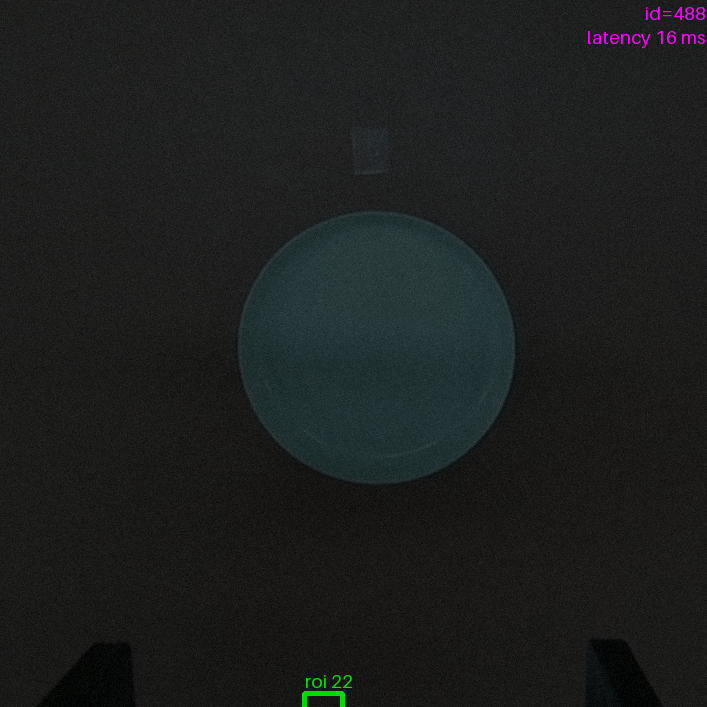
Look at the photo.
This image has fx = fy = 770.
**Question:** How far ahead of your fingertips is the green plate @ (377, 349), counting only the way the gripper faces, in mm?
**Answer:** 367 mm

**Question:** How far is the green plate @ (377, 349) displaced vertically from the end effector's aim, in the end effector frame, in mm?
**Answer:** up: 42 mm

